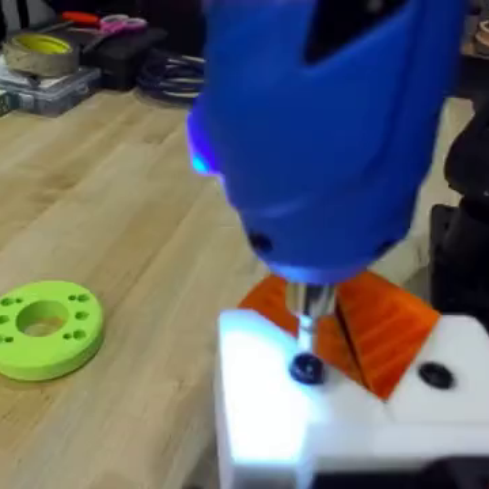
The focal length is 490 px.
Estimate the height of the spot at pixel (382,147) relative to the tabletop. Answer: 25.3 centimetres
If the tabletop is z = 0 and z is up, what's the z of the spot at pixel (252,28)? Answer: 26.8 centimetres
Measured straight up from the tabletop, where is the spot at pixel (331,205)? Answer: 24.2 centimetres
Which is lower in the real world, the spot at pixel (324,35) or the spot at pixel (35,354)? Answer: the spot at pixel (35,354)
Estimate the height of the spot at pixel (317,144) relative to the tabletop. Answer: 25.3 centimetres
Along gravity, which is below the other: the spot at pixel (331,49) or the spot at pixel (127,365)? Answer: the spot at pixel (127,365)
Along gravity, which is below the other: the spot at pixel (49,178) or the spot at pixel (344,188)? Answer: the spot at pixel (49,178)
